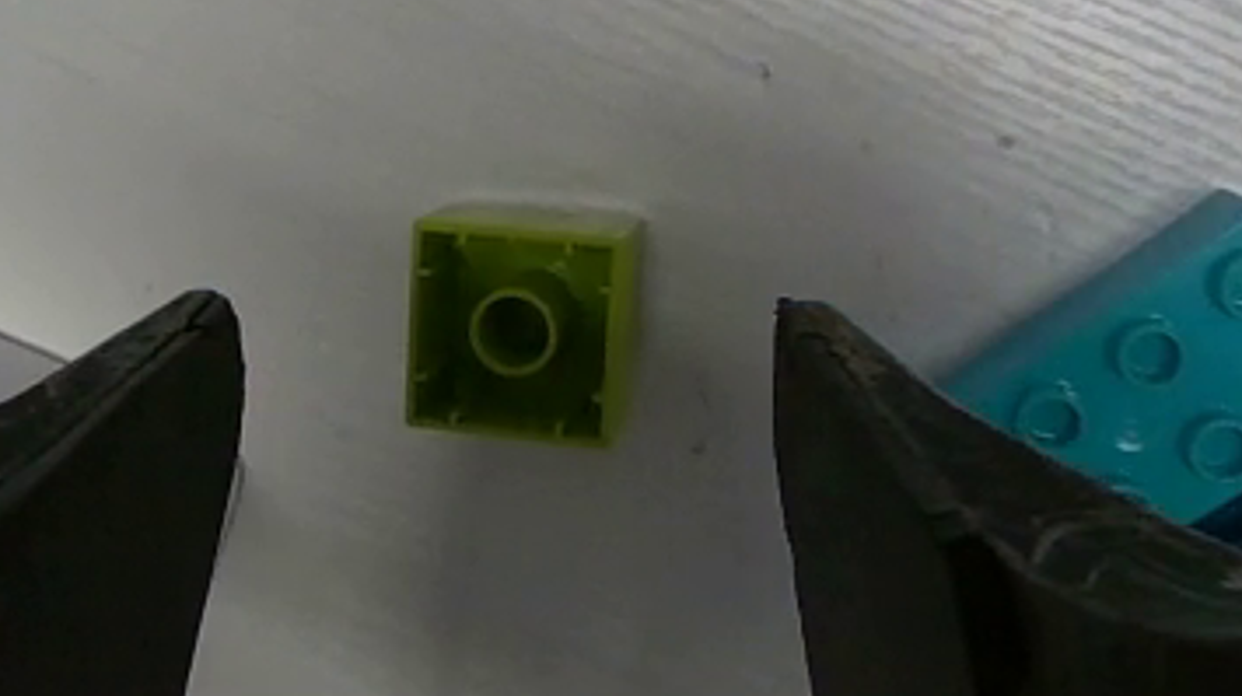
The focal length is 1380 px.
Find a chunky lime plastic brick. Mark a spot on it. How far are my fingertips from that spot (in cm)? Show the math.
Where the fingertips would meet: pixel (501, 328), depth ≈ 14.9 cm
Chunky lime plastic brick: pixel (526, 292), depth ≈ 20.1 cm
Forward = object depth − fingertip depth = 20.1 − 14.9 = 5.2 cm
Right of the fingertips ≈ 0.2 cm
Down from the fingertips ≈ 0.0 cm
Distance = √(forward² + right² + down²) = √(5.2² + 0.2² + 0.0²) = 5.2 cm
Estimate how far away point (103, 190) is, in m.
0.240
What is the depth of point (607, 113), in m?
0.220
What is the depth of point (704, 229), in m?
0.218
